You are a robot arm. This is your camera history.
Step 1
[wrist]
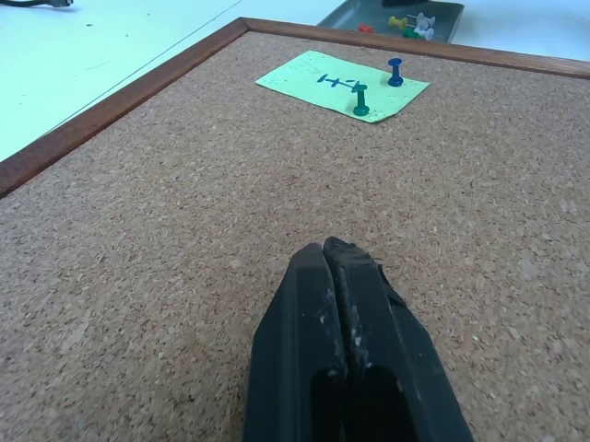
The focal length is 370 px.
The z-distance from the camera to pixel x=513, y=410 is 0.080 metres.
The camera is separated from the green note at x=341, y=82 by 0.187 metres.
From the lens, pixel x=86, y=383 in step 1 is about 0.087 metres away.
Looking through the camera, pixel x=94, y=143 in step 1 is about 0.158 metres away.
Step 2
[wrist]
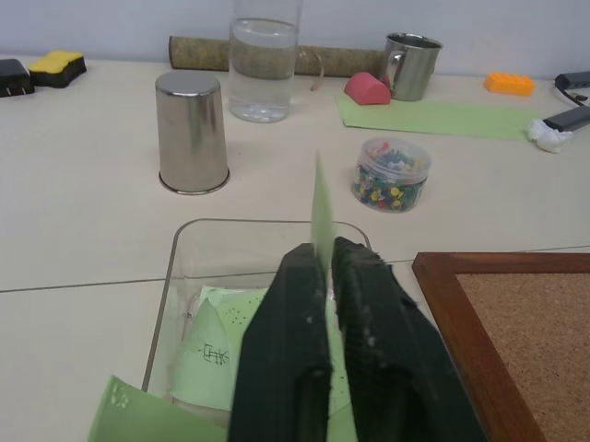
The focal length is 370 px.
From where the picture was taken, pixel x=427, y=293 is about 0.238 metres away.
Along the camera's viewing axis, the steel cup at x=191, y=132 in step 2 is 0.277 metres out.
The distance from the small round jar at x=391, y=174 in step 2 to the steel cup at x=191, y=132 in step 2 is 0.164 metres.
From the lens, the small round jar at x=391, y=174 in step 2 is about 0.298 metres away.
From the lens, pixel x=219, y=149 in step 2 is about 0.302 metres away.
